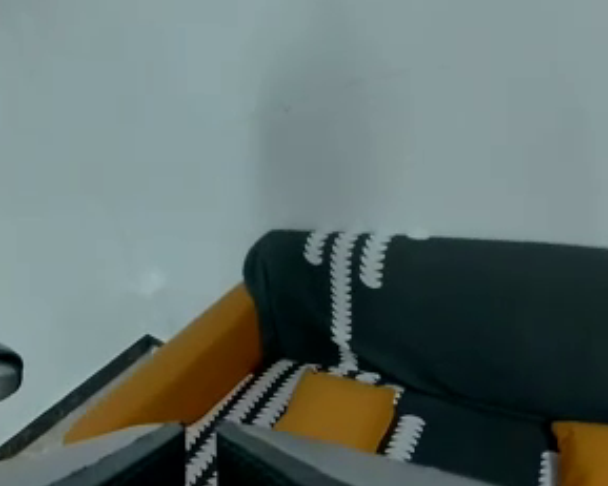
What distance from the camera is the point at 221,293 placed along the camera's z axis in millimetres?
968

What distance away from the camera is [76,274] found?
1043 mm

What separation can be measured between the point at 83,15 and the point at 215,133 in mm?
598

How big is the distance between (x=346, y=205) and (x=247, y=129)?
0.875ft

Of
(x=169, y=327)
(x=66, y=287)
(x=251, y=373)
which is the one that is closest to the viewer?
(x=251, y=373)

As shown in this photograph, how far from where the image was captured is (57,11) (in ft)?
2.319

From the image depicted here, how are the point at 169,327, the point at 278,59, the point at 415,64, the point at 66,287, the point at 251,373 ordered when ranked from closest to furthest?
the point at 415,64
the point at 278,59
the point at 251,373
the point at 66,287
the point at 169,327

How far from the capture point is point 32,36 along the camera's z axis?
2.604 ft

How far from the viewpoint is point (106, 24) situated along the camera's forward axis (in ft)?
2.216

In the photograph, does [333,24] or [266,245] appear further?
[266,245]

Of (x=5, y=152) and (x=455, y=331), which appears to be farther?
(x=5, y=152)

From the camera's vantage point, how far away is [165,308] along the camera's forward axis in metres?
1.178

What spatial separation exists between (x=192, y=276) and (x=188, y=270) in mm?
26

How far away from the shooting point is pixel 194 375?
1.993 ft

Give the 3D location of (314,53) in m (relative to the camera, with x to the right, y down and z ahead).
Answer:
(0.035, -0.336, 0.544)

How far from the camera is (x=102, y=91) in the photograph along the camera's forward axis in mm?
796

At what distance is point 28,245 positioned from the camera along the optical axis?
0.876m

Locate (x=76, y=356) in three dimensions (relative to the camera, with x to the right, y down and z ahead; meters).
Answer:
(-0.936, 0.490, 1.048)

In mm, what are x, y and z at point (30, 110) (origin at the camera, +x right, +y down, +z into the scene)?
(-980, -545, 855)

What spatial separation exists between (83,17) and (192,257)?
0.840 metres

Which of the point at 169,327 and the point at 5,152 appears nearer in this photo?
the point at 5,152

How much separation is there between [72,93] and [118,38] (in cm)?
35.0

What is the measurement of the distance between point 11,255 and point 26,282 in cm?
12.3
